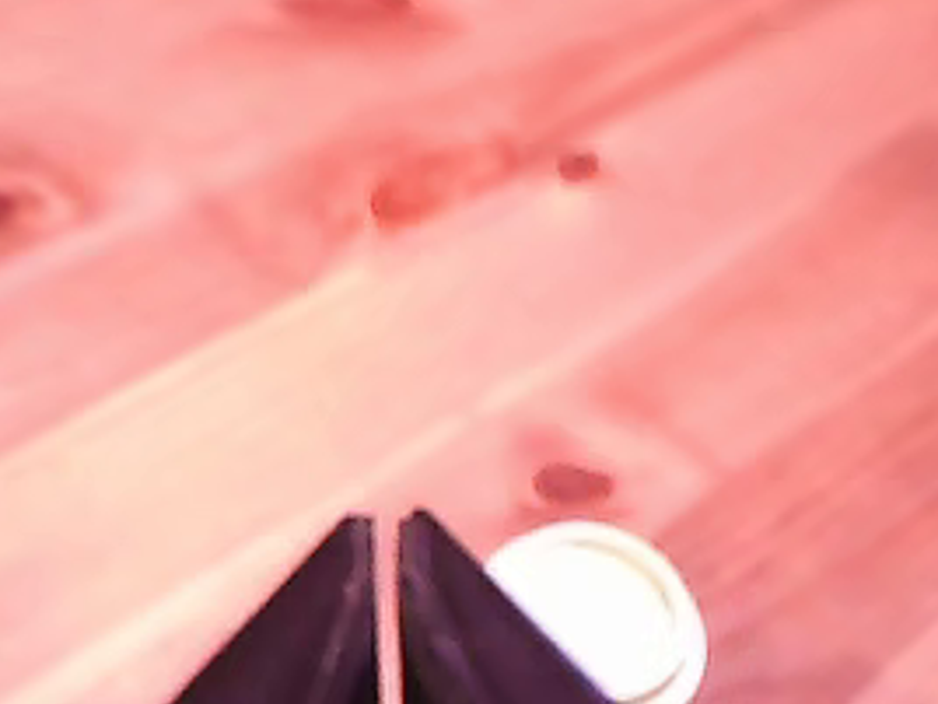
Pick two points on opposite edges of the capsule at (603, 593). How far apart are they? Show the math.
Physical size ~ 3.3 cm
Opposite edges: (542, 530), (695, 689)
Apparent size = sqrt((695 - 542)**2 + (689 - 530)**2) = 221 px
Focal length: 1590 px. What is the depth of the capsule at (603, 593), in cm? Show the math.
Depth = focal length * physical size / apparent size = 1590 * 3.3 / 221 = 23.7 cm
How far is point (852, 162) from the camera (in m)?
0.406
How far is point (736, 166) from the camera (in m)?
0.401
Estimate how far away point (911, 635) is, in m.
0.298
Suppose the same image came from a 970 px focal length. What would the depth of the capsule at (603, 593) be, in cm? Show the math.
Depth = focal length * physical size / apparent size = 970 * 3.3 / 221 = 14.5 cm
